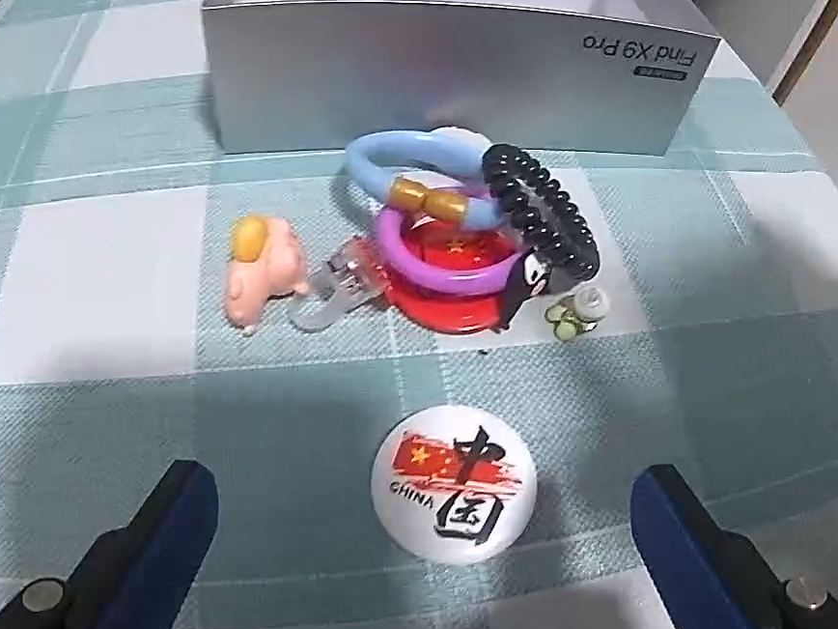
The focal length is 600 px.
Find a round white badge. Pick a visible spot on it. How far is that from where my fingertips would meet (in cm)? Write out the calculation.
Where the fingertips would meet: at (419, 474), depth ≈ 13.1 cm
Round white badge: at (451, 472), depth ≈ 14.9 cm
Ahead = object depth - fingertip depth = 14.9 - 13.1 = 1.8 cm
Right of the fingertips ≈ 0.8 cm
Down from the fingertips ≈ 0.5 cm
Total distance = sqrt(ahead^2 + right^2 + down^2) = sqrt(1.8^2 + 0.8^2 + 0.5^2) = 2.0 cm
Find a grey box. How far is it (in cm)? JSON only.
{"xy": [344, 19], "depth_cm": 16.8}
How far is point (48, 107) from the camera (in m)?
0.215
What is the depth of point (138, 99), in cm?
22.3
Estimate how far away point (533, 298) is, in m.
0.189
